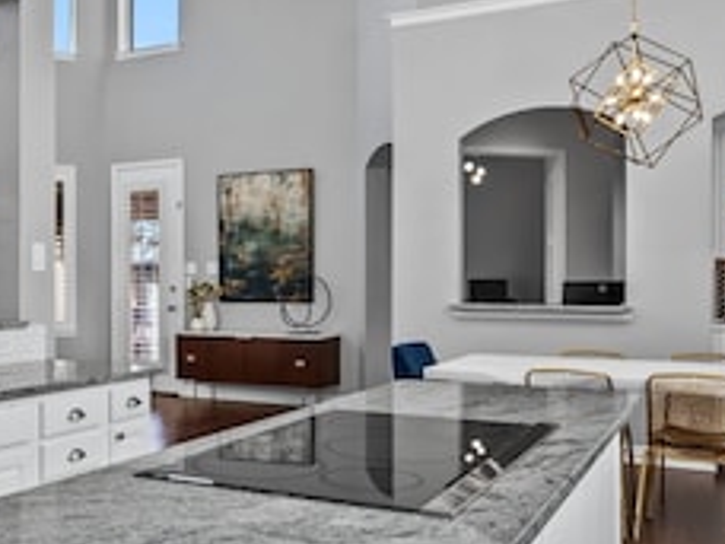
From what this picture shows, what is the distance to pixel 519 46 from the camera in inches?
255

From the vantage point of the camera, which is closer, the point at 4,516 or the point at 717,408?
the point at 4,516

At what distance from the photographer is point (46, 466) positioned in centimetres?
292

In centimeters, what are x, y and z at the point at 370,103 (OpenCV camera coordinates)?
(2, -140, 790)

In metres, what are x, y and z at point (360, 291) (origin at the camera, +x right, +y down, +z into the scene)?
(-0.06, 0.16, 8.02)

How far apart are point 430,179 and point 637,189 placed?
52.0 inches

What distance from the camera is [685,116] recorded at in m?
6.09

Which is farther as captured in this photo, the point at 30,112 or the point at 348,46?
the point at 348,46

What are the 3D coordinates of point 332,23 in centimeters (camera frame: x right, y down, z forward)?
(-31, -213, 814)

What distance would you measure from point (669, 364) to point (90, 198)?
5.91 m

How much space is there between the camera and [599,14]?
20.7 feet

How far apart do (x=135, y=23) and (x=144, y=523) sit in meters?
8.56

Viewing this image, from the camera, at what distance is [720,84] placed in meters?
6.04

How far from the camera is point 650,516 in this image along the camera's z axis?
15.9ft

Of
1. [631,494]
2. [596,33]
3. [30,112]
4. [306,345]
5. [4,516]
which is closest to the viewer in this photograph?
[4,516]

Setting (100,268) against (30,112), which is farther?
(100,268)

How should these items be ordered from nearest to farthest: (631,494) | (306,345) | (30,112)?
(30,112), (631,494), (306,345)

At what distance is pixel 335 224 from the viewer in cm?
812

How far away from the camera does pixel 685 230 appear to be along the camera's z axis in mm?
6094

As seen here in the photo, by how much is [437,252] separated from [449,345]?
2.11 feet

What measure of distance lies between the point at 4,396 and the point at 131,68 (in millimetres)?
6733

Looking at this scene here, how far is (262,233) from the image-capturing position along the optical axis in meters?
8.32

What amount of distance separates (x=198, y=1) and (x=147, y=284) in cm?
271
